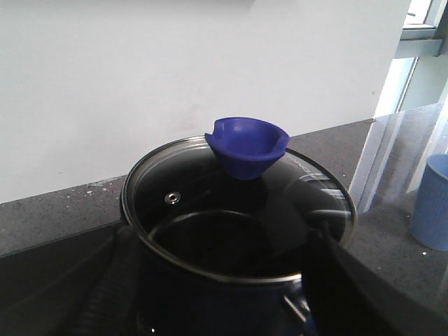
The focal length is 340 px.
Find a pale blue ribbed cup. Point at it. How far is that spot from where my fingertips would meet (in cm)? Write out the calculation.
Where the fingertips would meet: at (223, 252), depth ≈ 11.6 cm
Pale blue ribbed cup: at (428, 227), depth ≈ 44.3 cm
Ahead = object depth − fingertip depth = 44.3 − 11.6 = 32.7 cm
Right of the fingertips ≈ 26.0 cm
Down from the fingertips ≈ 6.1 cm
Distance = √(ahead² + right² + down²) = √(32.7² + 26.0² + 6.1²) = 42.2 cm
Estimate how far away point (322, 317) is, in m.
0.10
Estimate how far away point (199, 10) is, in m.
0.46
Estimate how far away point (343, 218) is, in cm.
25.1
